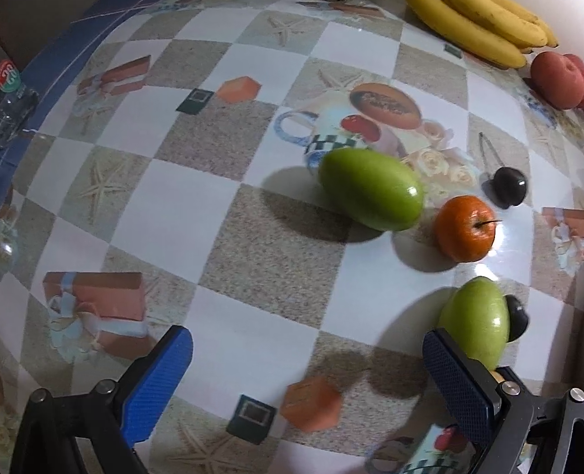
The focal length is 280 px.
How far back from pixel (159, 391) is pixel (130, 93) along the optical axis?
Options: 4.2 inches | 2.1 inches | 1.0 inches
4.2 inches
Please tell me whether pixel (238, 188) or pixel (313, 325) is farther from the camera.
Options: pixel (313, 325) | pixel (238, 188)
pixel (238, 188)
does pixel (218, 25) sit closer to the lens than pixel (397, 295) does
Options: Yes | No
No
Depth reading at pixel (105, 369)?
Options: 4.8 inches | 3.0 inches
4.8 inches
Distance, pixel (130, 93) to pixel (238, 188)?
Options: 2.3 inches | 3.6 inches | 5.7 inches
5.7 inches
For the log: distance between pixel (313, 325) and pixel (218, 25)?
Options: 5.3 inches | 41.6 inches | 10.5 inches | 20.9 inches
10.5 inches
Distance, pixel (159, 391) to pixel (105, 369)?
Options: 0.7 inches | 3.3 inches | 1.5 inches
3.3 inches
